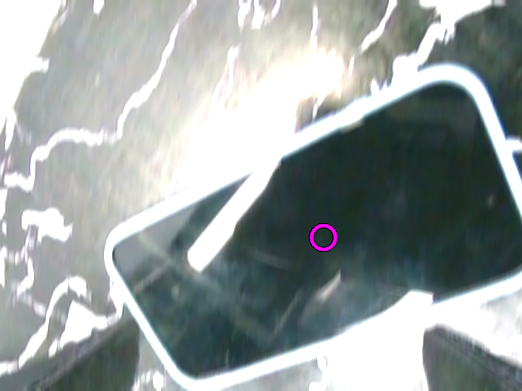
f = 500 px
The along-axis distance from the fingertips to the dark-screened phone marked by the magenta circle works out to 0.04 m.
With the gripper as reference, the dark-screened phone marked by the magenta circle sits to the right.
